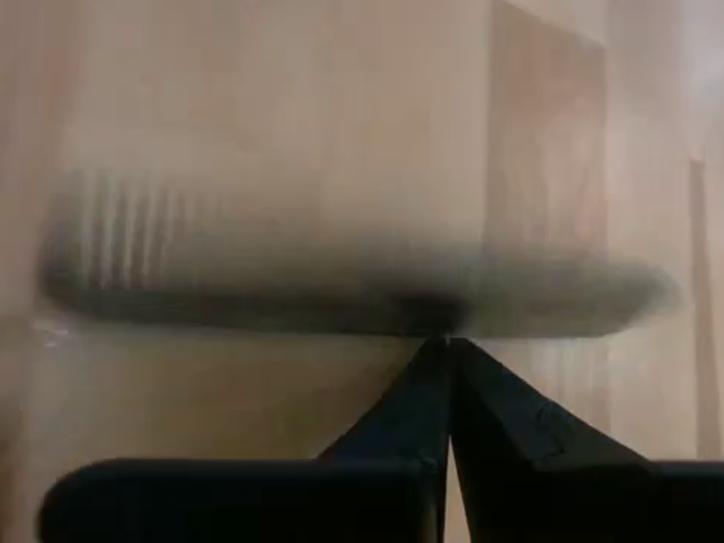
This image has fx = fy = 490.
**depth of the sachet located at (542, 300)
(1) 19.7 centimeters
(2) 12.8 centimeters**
(2) 12.8 centimeters

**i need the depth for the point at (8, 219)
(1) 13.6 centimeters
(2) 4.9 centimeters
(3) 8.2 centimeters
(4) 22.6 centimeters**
(3) 8.2 centimeters

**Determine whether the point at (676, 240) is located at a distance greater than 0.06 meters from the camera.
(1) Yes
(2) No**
(1) Yes

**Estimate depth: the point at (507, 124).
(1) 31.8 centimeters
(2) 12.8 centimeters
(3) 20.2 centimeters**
(2) 12.8 centimeters

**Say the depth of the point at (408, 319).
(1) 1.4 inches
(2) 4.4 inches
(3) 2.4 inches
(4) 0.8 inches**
(2) 4.4 inches

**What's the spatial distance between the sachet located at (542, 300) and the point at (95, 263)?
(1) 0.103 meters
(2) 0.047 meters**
(1) 0.103 meters

